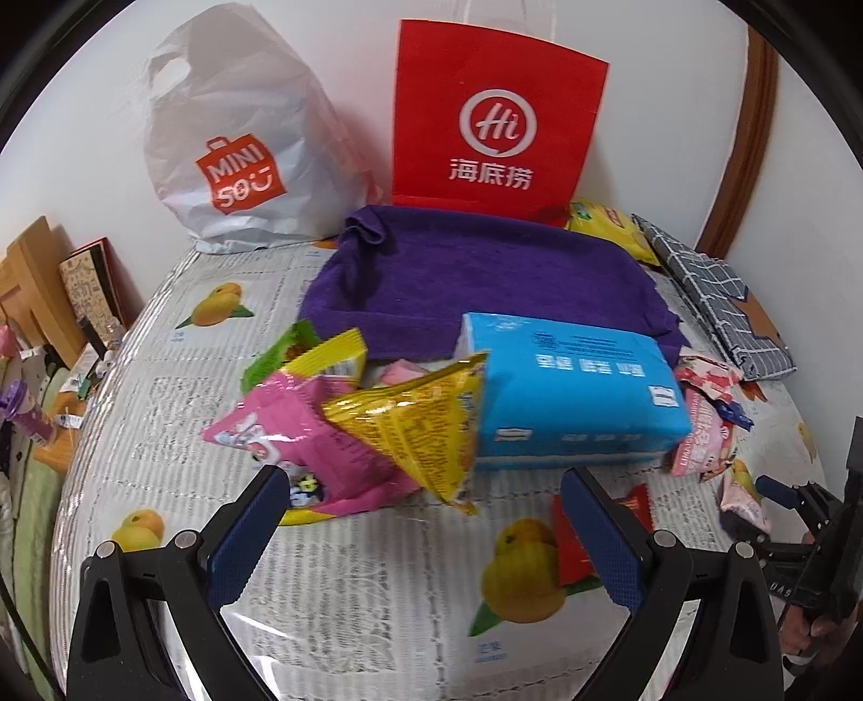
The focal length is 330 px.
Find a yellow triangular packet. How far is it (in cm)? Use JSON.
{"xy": [421, 421], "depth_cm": 13.4}
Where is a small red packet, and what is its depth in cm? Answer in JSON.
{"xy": [572, 550], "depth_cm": 15.4}
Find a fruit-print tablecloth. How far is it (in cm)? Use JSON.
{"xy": [378, 593], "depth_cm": 14.4}
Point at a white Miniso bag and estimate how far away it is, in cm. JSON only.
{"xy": [238, 157], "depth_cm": 24.6}
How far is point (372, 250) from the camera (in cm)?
32.8
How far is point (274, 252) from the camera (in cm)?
33.8
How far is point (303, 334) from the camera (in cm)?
17.7
